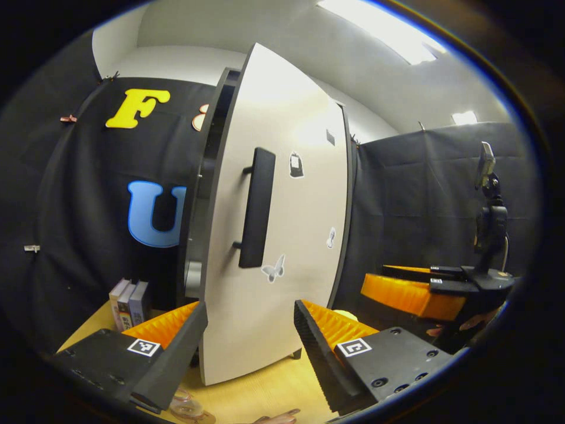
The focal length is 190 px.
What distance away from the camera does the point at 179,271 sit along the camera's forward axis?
29.4cm

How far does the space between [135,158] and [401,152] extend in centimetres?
158.2

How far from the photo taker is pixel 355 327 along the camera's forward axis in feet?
0.30

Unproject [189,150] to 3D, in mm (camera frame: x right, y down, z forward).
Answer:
(-416, -328, 746)

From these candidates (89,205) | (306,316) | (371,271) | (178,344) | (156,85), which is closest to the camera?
(178,344)

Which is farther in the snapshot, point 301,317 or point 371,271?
point 371,271

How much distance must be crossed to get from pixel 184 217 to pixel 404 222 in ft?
3.90

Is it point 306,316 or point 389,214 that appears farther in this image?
point 389,214

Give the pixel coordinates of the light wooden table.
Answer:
(263, 394)

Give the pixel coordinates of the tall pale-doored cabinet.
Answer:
(281, 235)

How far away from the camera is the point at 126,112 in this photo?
54.4 centimetres

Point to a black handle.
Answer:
(255, 207)

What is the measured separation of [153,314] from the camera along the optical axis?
0.50 metres

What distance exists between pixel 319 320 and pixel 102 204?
2.877ft

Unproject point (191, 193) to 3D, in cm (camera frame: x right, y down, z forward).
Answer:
(-16.3, -3.9, 30.9)

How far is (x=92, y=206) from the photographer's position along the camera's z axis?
0.48 m

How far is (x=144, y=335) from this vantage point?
0.208ft

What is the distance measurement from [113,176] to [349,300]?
4.998ft

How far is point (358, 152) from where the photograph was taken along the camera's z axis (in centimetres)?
141.9

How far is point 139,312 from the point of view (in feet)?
0.99
